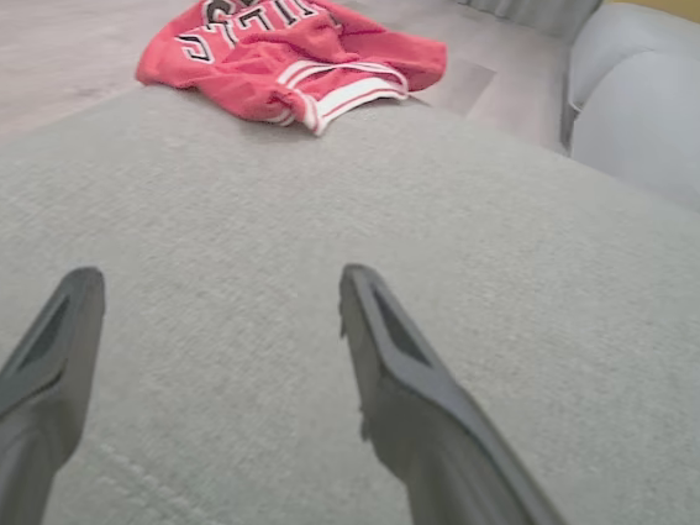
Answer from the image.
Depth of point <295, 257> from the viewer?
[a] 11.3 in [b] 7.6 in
[a] 11.3 in
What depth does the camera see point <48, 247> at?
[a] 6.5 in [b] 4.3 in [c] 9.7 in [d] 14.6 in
[c] 9.7 in
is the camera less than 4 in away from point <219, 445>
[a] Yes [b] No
[b] No
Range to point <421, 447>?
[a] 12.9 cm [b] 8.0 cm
[b] 8.0 cm
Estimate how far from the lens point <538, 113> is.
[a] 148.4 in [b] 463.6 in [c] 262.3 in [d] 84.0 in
[d] 84.0 in
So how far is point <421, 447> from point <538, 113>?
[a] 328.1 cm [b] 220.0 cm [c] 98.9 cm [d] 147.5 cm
[b] 220.0 cm
